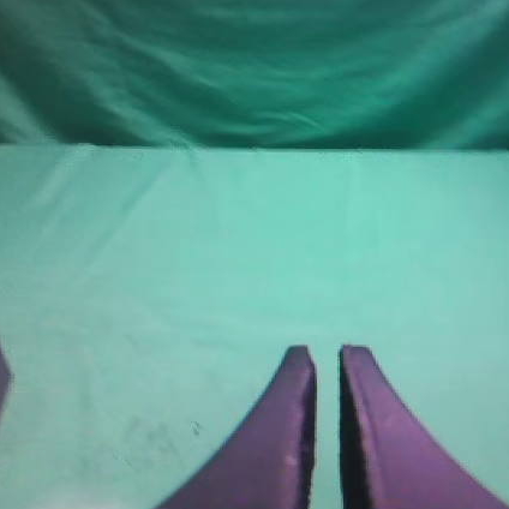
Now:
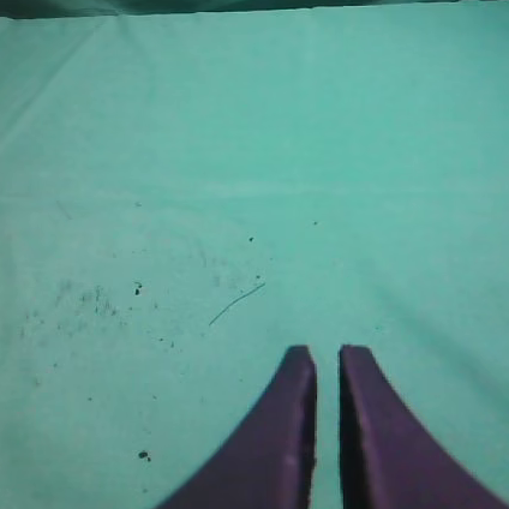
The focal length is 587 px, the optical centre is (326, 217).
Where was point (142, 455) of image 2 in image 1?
out of view
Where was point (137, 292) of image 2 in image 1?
[196, 433]
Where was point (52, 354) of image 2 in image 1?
[121, 490]
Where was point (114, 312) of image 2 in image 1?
[176, 452]
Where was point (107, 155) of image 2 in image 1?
[174, 291]
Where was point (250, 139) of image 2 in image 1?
[298, 283]
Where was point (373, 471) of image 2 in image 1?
on the gripper
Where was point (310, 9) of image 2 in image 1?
[358, 151]
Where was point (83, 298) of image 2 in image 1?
[149, 435]
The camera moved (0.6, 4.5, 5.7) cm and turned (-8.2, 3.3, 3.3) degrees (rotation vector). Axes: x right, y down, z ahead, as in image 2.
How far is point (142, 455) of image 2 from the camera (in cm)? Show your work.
In image 1: out of view, so can't triangulate
Estimated depth ≈ 24.5 cm
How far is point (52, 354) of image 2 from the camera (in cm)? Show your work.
In image 1: (121, 490)
Lens distortion: small
Without the rotation = (121, 490) rotated by (8.2, -3.3, -3.3) degrees = (108, 410)
Shift in x = 108 - 52 = 56 px
Pixels from centre = 108 - 326 = -218 px
Depth = (focal length × move right - pixels from centre × move ahead) / shift = (587 × 0.6 - (-218) × 5.7) / 56 = (352.2 - (-1242.6)) / 56 = 1594.8 / 56 = 28.5 cm
